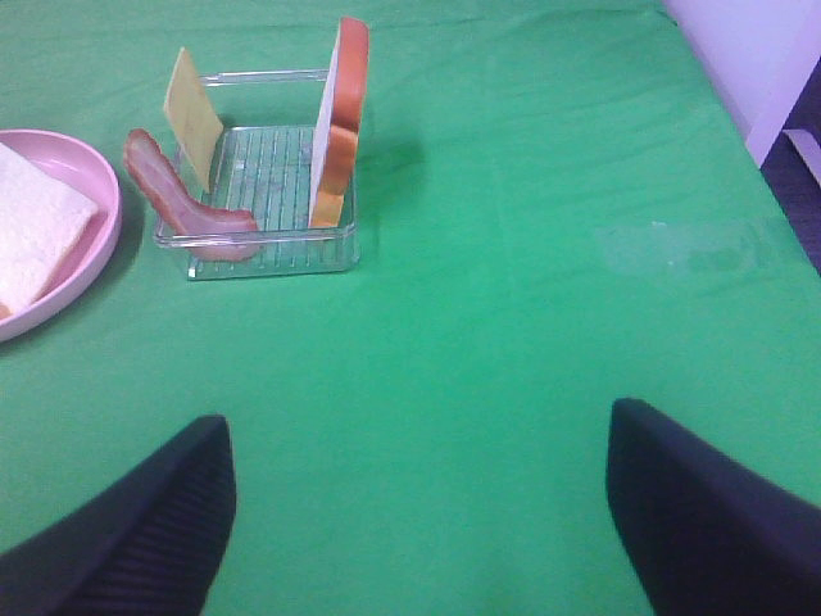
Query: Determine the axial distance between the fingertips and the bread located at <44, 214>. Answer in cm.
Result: Approximately 35.4 cm.
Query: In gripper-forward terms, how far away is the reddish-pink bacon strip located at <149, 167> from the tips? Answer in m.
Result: Around 0.323 m to go.
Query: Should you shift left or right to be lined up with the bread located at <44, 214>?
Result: For the bread located at <44, 214>, it's left.
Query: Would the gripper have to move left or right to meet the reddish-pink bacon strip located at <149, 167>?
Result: It's left for the reddish-pink bacon strip located at <149, 167>.
